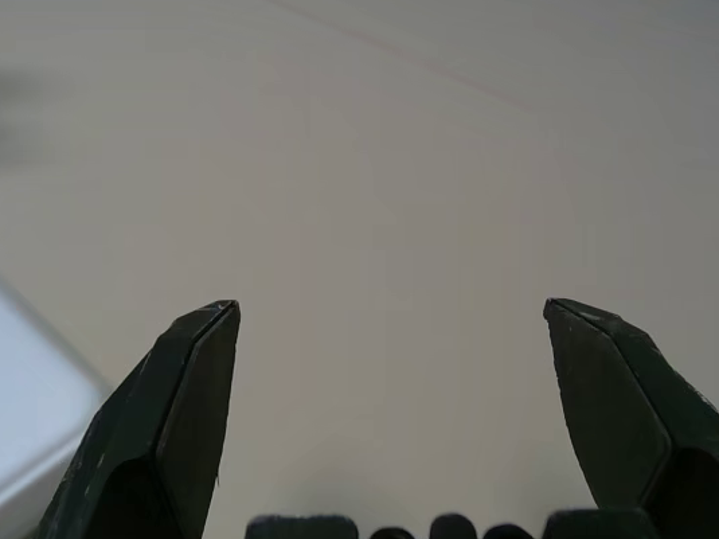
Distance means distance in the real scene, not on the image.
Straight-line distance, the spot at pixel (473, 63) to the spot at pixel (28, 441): 453 millimeters.
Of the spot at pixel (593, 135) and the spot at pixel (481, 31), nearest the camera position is the spot at pixel (593, 135).
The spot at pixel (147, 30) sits 461 millimeters from the camera.
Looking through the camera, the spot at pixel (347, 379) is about 215 millimeters away.
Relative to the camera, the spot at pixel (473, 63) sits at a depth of 489 millimeters.
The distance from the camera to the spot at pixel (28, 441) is 174 millimeters.
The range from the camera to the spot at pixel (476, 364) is 227 millimeters.
